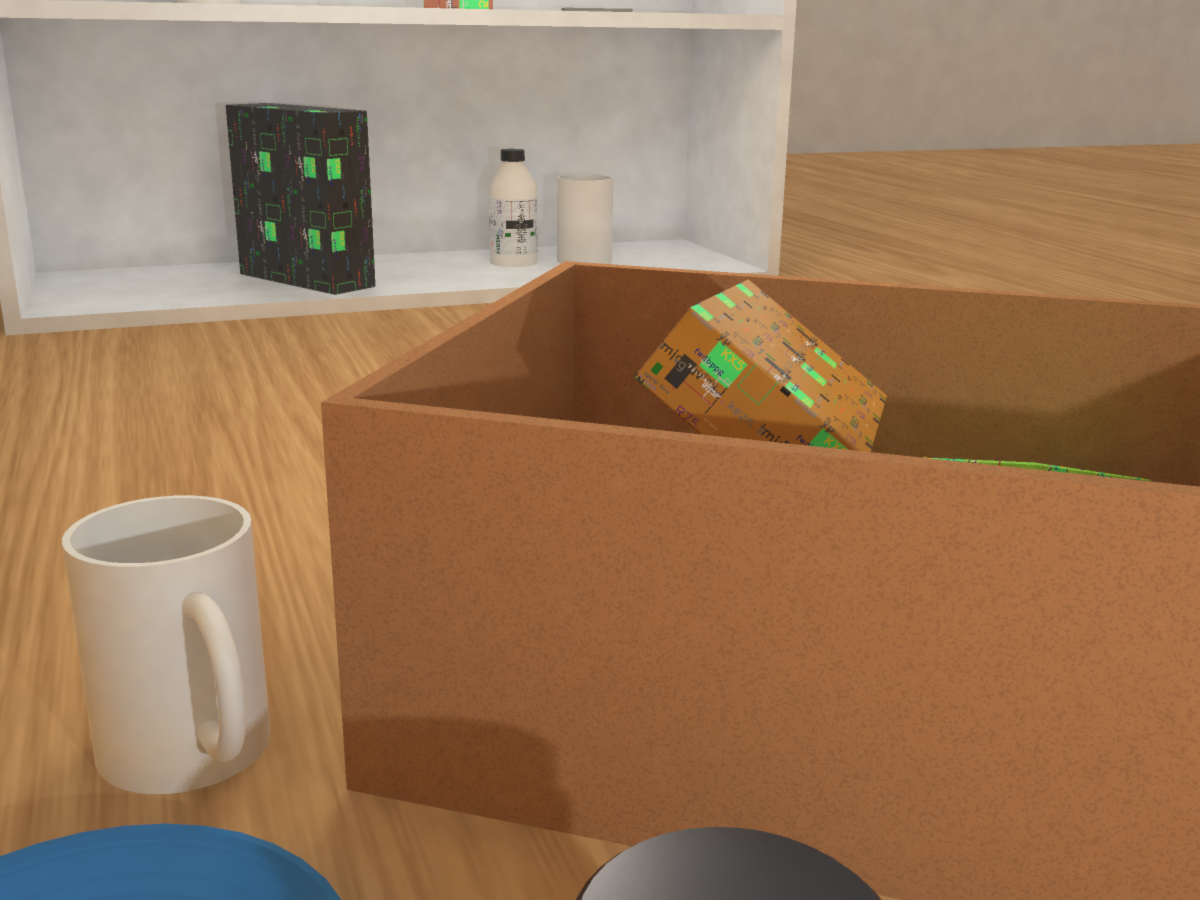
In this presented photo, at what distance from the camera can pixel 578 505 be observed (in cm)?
42.4

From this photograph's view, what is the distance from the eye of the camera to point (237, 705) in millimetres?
454

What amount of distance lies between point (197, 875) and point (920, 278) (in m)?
1.310

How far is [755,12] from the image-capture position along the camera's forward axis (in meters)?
1.450

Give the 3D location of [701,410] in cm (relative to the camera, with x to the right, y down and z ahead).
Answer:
(4.2, -1.6, 48.7)

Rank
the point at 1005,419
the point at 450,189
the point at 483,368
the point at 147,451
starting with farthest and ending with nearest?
the point at 450,189, the point at 147,451, the point at 1005,419, the point at 483,368

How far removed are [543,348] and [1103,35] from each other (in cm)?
321.0

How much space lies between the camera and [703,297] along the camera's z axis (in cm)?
68.7

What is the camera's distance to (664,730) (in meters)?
0.445

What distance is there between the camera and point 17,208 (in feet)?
4.235

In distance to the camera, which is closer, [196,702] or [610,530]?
[610,530]

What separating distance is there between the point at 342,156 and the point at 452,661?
3.112 ft

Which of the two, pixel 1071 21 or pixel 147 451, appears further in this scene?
pixel 1071 21

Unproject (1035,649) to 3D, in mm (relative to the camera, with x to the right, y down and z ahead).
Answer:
(145, 66, 394)

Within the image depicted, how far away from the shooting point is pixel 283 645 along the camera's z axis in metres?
0.612

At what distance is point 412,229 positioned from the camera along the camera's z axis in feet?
5.139

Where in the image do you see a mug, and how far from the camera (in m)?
(164, 641), 0.470 m

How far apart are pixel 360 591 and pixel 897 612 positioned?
20.3cm
